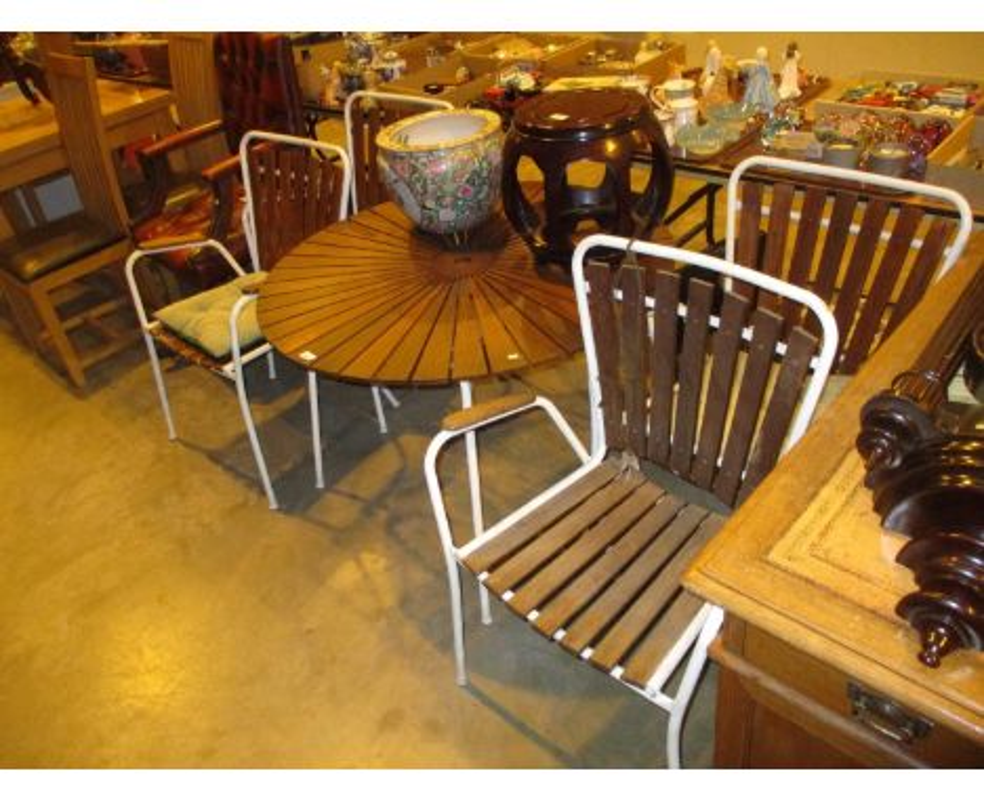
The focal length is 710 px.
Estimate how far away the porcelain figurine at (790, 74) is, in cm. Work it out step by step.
Edge pixels: (789, 42), (789, 100)
Real size ≈ 19.4 cm
Size in pixels = 100 − 42 = 58 px
Depth = focal length × real size ÷ size in pixels = 710 × 19.4 ÷ 58 = 237.5 cm
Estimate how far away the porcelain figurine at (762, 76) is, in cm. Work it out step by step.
Edge pixels: (762, 46), (759, 114)
Real size ≈ 21.5 cm
Size in pixels = √((762 − 759)² + (114 − 46)²) = 68 px
Depth = focal length × real size ÷ size in pixels = 710 × 21.5 ÷ 68 = 224.5 cm
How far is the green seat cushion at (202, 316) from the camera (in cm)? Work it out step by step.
Edge pixels: (154, 319), (264, 276)
Real size ≈ 34.2 cm
Size in pixels = √((264 − 154)² + (319 − 276)²) = 118 px
Depth = focal length × real size ÷ size in pixels = 710 × 34.2 ÷ 118 = 205.8 cm
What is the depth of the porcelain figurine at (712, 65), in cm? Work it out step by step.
Edge pixels: (716, 43), (704, 96)
Real size ≈ 18.9 cm
Size in pixels = √((716 − 704)² + (96 − 43)²) = 54 px
Depth = focal length × real size ÷ size in pixels = 710 × 18.9 ÷ 54 = 248.5 cm
